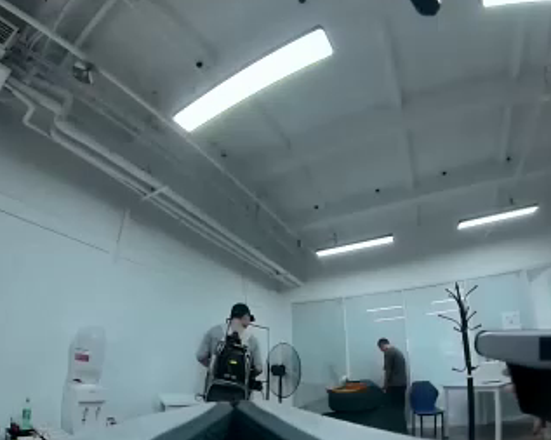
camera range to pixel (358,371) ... 4.09 metres
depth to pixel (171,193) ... 2.53 metres
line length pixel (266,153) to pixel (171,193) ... 1.57 metres
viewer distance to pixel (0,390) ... 0.99 metres
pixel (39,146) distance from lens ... 1.89 metres
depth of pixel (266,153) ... 3.64 metres
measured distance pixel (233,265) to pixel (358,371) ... 2.90 metres
